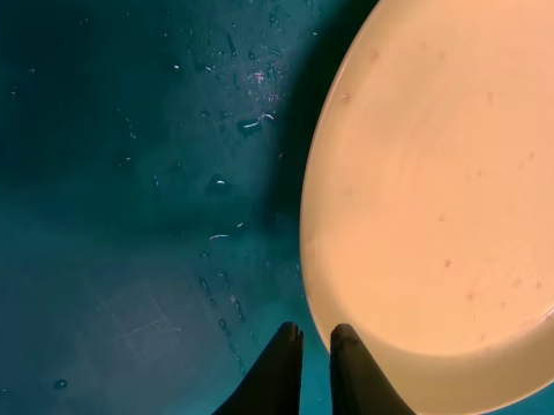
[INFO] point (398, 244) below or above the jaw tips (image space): Above.
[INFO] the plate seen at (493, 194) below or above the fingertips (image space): Above.
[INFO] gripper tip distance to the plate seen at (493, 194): 94 millimetres.
